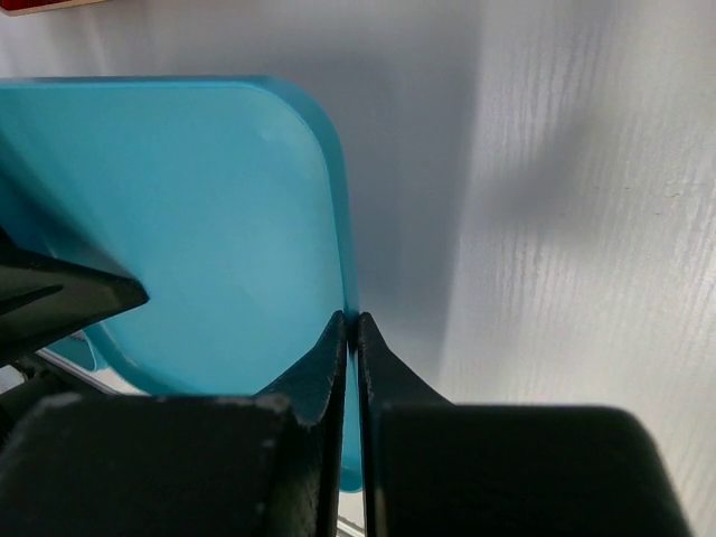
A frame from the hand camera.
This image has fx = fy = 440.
<question>How far do you reckon the spot at (247, 303) is from the spot at (166, 495)?
[A] 167mm [B] 296mm</question>
<answer>[A] 167mm</answer>
<question>Estimate depth: the spot at (337, 169).
[A] 132mm [B] 80mm [C] 218mm [D] 361mm</question>
<answer>[A] 132mm</answer>
<question>I'd like to know the distance between the spot at (394, 113) and the spot at (426, 158).
[A] 24mm [B] 38mm</question>
<answer>[A] 24mm</answer>
<question>At what distance from the camera does the spot at (38, 371) appear?
[A] 549mm [B] 1096mm [C] 275mm</question>
<answer>[A] 549mm</answer>
<question>Is it the case that the spot at (166, 495) lies farther from the camera than the spot at (426, 158)?
[A] Yes [B] No</question>
<answer>[B] No</answer>
<question>Let me know the depth of the spot at (119, 180).
[A] 116mm [B] 180mm</question>
<answer>[B] 180mm</answer>
